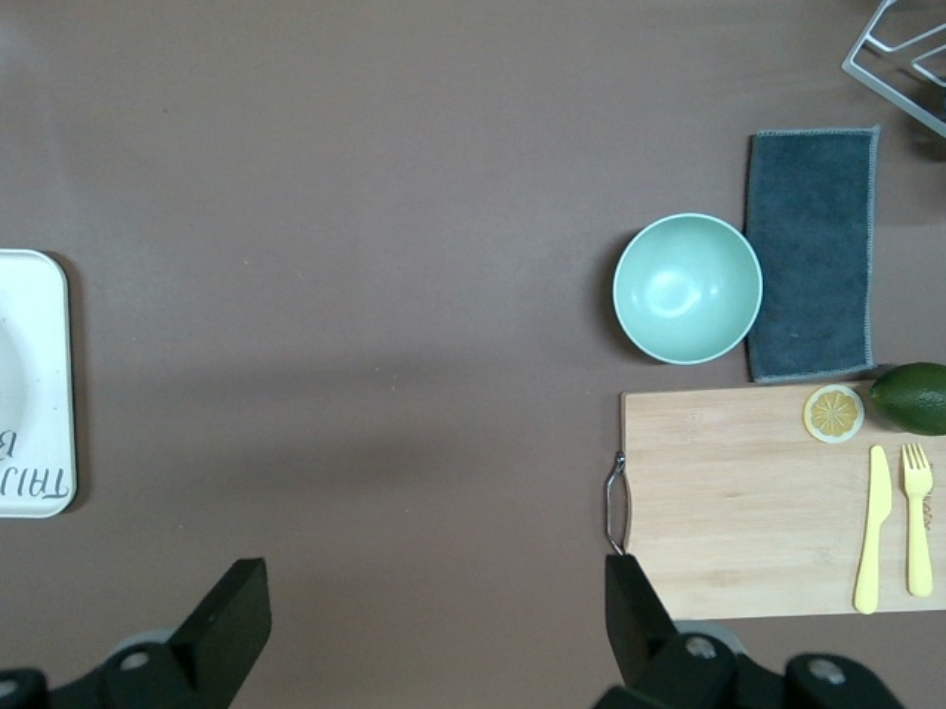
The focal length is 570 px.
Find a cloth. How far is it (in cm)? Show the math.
Location: (809, 195)
Edge pixels: (807, 377), (813, 130)
Size in the image = √((813 - 807)² + (377 - 130)²) = 247 px
Physical size ≈ 23.7 cm
Depth = focal length · physical size / size in the image = 570 · 23.7 / 247 = 54.7 cm
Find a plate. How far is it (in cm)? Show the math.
Location: (37, 439)
Edge pixels: (38, 253), (38, 516)
Size in the image = 516 - 253 = 263 px
Physical size ≈ 26.3 cm
Depth = focal length · physical size / size in the image = 570 · 26.3 / 263 = 57.0 cm
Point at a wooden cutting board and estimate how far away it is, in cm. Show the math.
Location: (750, 508)
Edge pixels: (781, 386), (791, 615)
Size in the image = √((791 - 781)² + (615 - 386)²) = 229 px
Physical size ≈ 23.5 cm
Depth = focal length · physical size / size in the image = 570 · 23.5 / 229 = 58.5 cm
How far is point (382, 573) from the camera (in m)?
0.58
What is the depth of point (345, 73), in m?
0.54
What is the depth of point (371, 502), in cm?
57.6
